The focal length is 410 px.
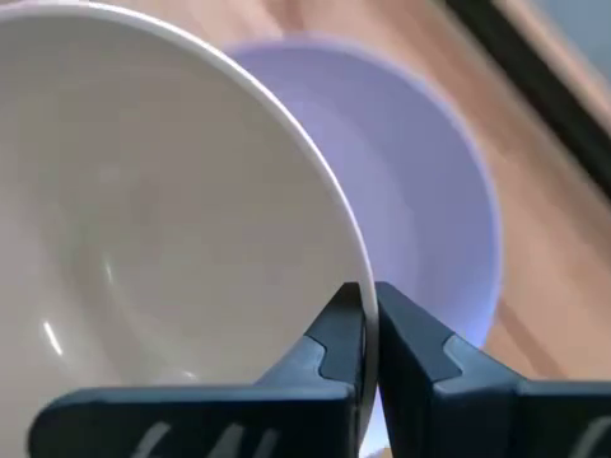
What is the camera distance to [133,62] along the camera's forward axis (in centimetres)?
10.4

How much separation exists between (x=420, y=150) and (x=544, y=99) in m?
0.084

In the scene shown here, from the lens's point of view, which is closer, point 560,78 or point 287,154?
point 287,154

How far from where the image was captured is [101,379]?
14.2 centimetres

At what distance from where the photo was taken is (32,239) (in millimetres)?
138

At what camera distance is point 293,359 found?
2.55 inches

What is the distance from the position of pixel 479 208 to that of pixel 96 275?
7.59 inches

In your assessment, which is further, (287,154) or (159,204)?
(159,204)

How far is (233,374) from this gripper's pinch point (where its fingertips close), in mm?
57

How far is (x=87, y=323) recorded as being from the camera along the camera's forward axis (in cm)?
14.4

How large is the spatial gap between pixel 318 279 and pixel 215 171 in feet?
0.141

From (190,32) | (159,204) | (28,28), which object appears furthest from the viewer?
(190,32)

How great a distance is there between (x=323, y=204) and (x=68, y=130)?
78mm

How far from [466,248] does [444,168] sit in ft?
0.159

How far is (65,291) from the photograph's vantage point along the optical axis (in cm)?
14.3

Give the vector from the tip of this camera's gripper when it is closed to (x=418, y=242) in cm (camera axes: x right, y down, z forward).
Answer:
(4.9, -1.1, 13.0)

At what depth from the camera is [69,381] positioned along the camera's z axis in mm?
141

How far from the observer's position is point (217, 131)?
11.3 cm

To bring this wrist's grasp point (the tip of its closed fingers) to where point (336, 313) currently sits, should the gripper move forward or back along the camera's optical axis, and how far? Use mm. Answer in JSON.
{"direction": "back", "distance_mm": 25}

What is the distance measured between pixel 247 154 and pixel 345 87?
0.510 feet

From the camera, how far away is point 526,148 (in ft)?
0.797

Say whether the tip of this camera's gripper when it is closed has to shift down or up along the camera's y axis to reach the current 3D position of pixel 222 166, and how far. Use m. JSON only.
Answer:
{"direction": "up", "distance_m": 0.037}

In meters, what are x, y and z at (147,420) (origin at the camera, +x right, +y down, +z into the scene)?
(-0.013, 0.016, 0.036)

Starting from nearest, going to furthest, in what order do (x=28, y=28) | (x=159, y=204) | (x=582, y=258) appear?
(x=28, y=28)
(x=159, y=204)
(x=582, y=258)

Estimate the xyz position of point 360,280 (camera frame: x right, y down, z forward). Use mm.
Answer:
(12, 11, 89)

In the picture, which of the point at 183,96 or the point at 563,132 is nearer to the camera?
the point at 183,96

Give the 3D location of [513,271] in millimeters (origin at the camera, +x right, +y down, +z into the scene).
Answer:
(125, 25, 237)
